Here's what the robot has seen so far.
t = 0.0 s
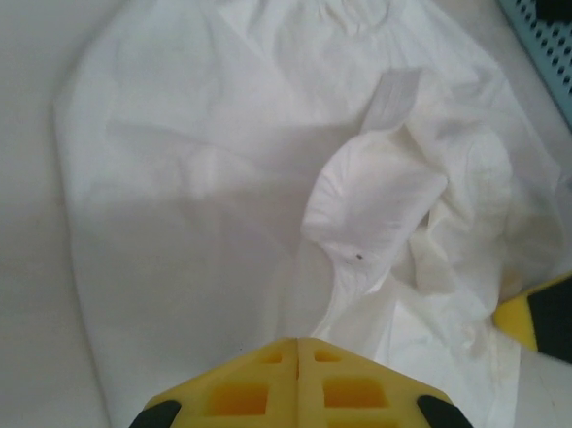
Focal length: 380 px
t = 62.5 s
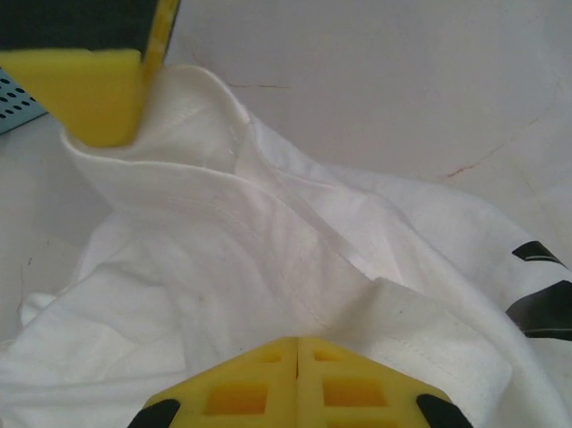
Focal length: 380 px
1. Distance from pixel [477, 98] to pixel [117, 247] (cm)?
23.6cm
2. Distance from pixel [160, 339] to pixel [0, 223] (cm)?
29.8cm
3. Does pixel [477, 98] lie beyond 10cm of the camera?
Yes
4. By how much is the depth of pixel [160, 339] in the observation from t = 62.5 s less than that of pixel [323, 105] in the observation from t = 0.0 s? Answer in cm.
9.3cm
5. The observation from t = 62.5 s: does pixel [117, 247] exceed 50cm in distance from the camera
No
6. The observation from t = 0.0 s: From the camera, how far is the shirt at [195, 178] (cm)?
22.9cm
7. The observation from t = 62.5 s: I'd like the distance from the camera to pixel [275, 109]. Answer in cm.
28.1cm
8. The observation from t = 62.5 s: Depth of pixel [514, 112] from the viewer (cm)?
19.8cm
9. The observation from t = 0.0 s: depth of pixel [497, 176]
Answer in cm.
26.5cm
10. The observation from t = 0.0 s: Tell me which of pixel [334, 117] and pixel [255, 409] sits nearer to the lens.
Pixel [255, 409]
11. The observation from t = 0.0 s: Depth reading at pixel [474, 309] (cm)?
23.6cm
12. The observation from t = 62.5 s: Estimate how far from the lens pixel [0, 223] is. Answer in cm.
39.2cm
